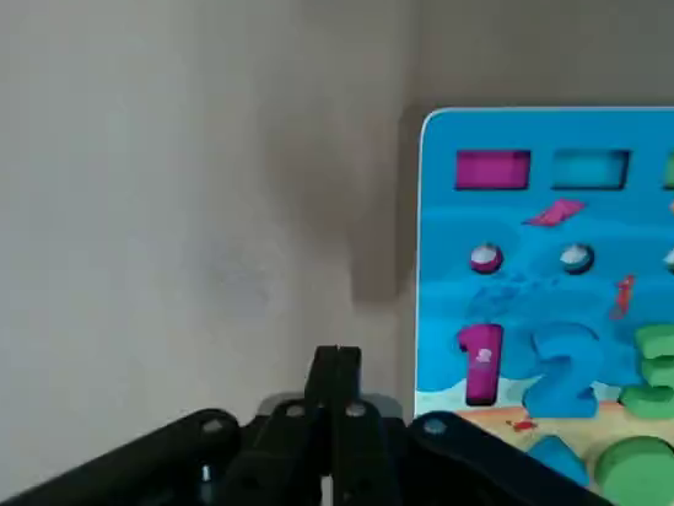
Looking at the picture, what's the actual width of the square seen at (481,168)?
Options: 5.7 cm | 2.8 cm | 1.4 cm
1.4 cm
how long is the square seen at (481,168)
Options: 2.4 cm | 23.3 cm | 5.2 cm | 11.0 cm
2.4 cm
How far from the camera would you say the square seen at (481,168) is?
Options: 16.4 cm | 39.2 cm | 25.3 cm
16.4 cm
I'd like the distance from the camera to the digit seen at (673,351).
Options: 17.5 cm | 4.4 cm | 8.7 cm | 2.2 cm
17.5 cm
